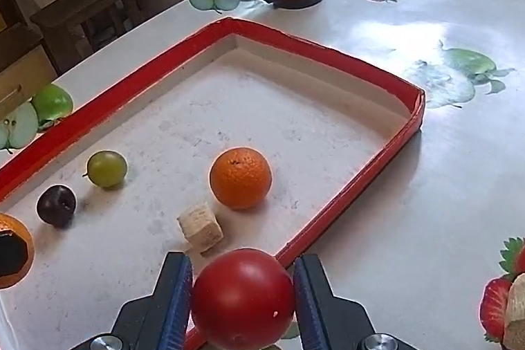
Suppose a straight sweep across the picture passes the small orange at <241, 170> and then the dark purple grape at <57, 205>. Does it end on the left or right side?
Left.
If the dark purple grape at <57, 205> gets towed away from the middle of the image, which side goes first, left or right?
Left.
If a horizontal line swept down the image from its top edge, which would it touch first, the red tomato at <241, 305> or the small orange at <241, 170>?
The small orange.
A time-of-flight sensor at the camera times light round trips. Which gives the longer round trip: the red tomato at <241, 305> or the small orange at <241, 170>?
The small orange.
